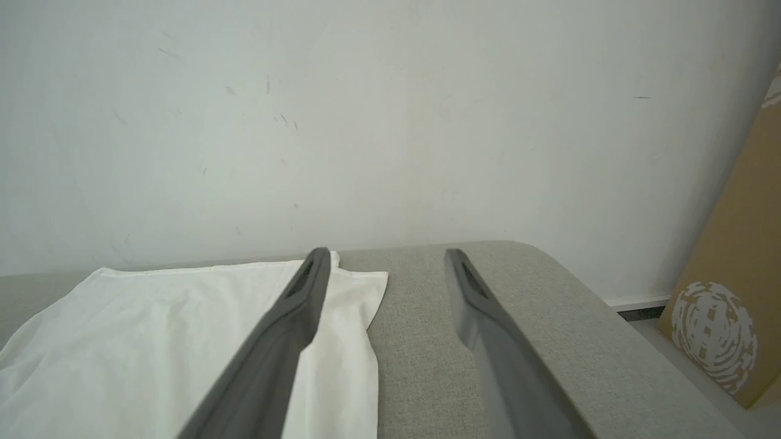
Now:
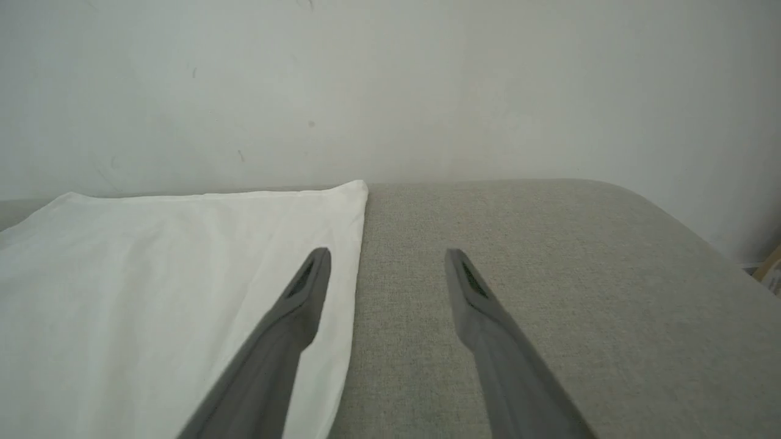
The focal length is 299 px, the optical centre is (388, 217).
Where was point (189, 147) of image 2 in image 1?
[195, 225]
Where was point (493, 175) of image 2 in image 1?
[440, 238]
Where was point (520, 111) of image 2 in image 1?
[453, 191]
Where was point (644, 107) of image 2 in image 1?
[543, 184]
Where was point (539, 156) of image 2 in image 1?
[472, 222]
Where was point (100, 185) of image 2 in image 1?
[113, 257]
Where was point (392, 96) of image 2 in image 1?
[357, 184]
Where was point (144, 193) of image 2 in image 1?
[151, 263]
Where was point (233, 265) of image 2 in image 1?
[245, 318]
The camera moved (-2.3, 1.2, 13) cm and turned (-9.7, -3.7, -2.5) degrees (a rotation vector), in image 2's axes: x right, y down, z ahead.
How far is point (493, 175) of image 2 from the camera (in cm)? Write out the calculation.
In image 1: (440, 238)
Lens distortion: small
Corrected for the turn = (440, 238) rotated by (9.7, 3.7, 2.5) degrees = (460, 190)
Shift in x = 460 - 493 = -33 px
Pixels from centre = 460 - 388 = 72 px
Depth = (focal length * move right - pixels from centre * move ahead) / shift = (299 * (-2.3) - 72 * 13) / (-33) = (-687.7 - 936) / (-33) = -1623.7 / (-33) = 49.2 cm
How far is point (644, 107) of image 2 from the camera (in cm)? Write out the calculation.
In image 1: (543, 184)
Lens distortion: too large to triangulate
Estimated depth ≈ 42.9 cm
